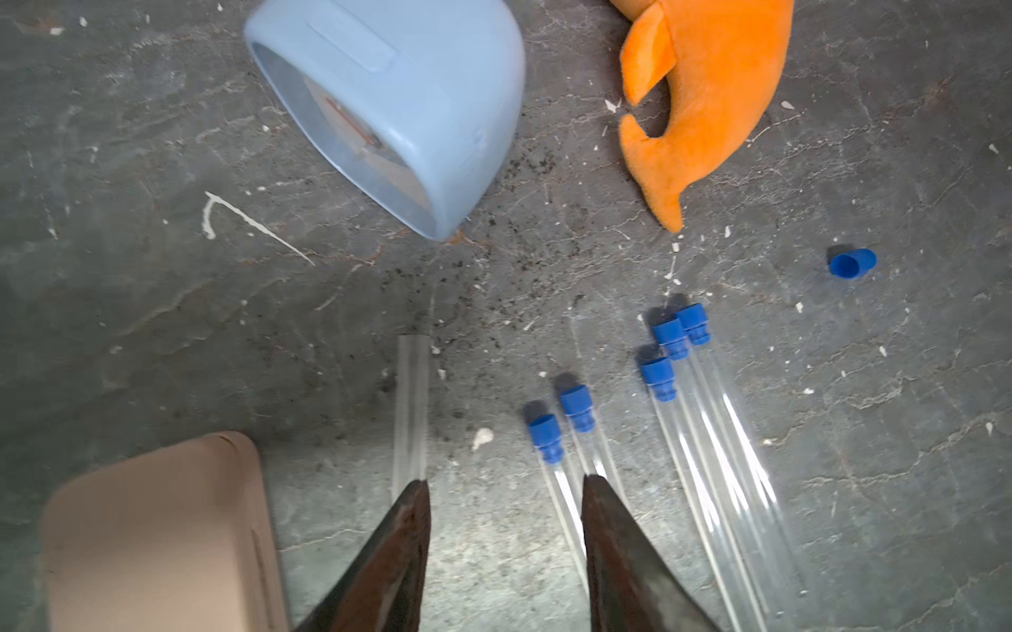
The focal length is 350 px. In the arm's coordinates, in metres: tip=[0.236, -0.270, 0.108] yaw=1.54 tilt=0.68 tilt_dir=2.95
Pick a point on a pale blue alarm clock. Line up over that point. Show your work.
Pale blue alarm clock: at (395, 80)
Where the gripper would land: (483, 440)
Offset right in the image ≈ -0.036 m
Offset up in the image ≈ 0.118 m
Image right, in the arm's axes = (cos(yaw), sin(yaw)) = (cos(1.54), sin(1.54)) = (0.031, 1.000)
Image up, in the arm's axes = (-sin(yaw), cos(yaw)) = (-1.000, 0.031)
Move = offset right × image right + offset up × image up = -0.036 × (0.031, 1.000) + 0.118 × (-1.000, 0.031) = (-0.119, -0.032) m
New position = tip + move = (0.236, -0.270) + (-0.119, -0.032) = (0.117, -0.302) m
Distance to move = √((-0.119)² + (-0.032)²) = 0.123 m
Lined up before moving (within 0.02 m)? 0.123 ≥ 0.02, so no
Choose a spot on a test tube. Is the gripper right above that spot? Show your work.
Test tube: at (577, 404)
Where the gripper would land: (483, 440)
Offset right in the image ≈ 0.047 m
Offset up in the image ≈ 0.017 m
Image right, in the arm's axes = (cos(yaw), sin(yaw)) = (cos(1.54), sin(1.54)) = (0.031, 1.000)
Image up, in the arm's axes = (-sin(yaw), cos(yaw)) = (-1.000, 0.031)
Move = offset right × image right + offset up × image up = 0.047 × (0.031, 1.000) + 0.017 × (-1.000, 0.031) = (-0.016, 0.048) m
New position = tip + move = (0.236, -0.270) + (-0.016, 0.048) = (0.220, -0.222) m
Distance to move = √((-0.016)² + 0.048²) = 0.051 m
Lined up (within 0.02 m)? 0.051 ≥ 0.02, so no
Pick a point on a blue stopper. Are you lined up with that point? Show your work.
Blue stopper: at (855, 262)
Where the gripper would land: (483, 440)
Offset right in the image ≈ 0.232 m
Offset up in the image ≈ 0.097 m
Image right, in the arm's axes = (cos(yaw), sin(yaw)) = (cos(1.54), sin(1.54)) = (0.031, 1.000)
Image up, in the arm's axes = (-sin(yaw), cos(yaw)) = (-1.000, 0.031)
Move = offset right × image right + offset up × image up = 0.232 × (0.031, 1.000) + 0.097 × (-1.000, 0.031) = (-0.090, 0.235) m
New position = tip + move = (0.236, -0.270) + (-0.090, 0.235) = (0.146, -0.035) m
Distance to move = √((-0.090)² + 0.235²) = 0.252 m
Lined up (within 0.02 m)? 0.252 ≥ 0.02, so no
